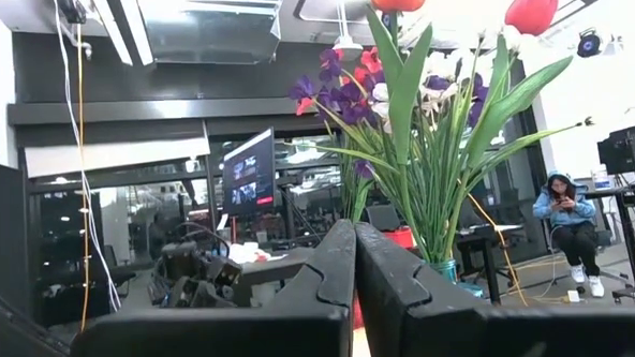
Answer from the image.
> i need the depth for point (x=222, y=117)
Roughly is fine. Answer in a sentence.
The estimated depth of point (x=222, y=117) from the camera is 3.9 m.
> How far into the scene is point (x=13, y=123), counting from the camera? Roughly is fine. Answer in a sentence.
The estimated depth of point (x=13, y=123) from the camera is 3.3 m.
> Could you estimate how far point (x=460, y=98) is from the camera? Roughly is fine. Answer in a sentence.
The depth of point (x=460, y=98) is 0.3 m.
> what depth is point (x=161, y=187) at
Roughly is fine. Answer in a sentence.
Point (x=161, y=187) appears at a camera distance of 3.7 m.
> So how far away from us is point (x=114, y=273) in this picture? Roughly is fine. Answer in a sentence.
In camera coordinates, point (x=114, y=273) has a depth of 3.4 m.
